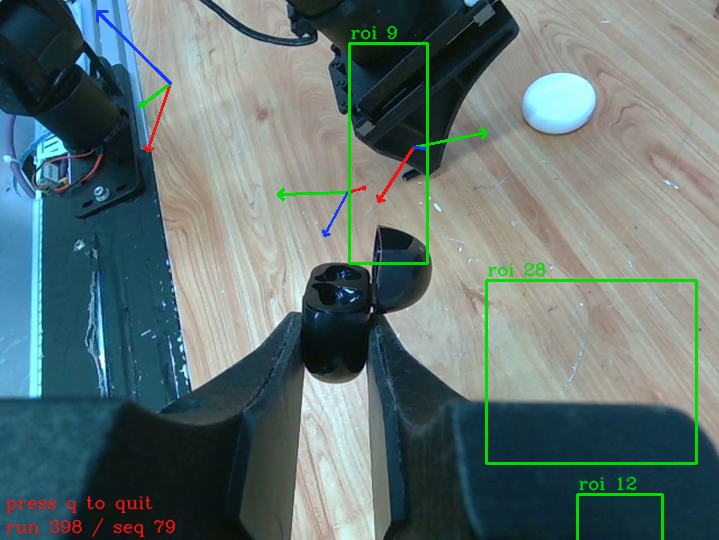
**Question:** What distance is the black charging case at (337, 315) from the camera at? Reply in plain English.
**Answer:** Close to 121 millimetres.

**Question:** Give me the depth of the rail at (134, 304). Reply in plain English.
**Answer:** Approximately 345 millimetres.

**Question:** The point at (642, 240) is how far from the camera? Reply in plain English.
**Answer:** Depth: 272 millimetres.

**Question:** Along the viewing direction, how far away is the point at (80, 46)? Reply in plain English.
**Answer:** 367 millimetres.

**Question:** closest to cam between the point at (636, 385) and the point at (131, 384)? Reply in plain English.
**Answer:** the point at (636, 385)

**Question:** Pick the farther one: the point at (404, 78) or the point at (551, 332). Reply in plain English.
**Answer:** That's the point at (551, 332).

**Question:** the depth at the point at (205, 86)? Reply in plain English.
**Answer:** Around 448 millimetres.

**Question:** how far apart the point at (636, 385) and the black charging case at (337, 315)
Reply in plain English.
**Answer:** Just about 205 millimetres.

